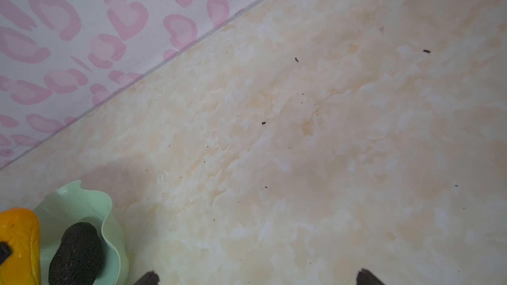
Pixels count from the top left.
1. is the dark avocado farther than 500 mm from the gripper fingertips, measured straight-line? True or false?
false
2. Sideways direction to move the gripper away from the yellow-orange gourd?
right
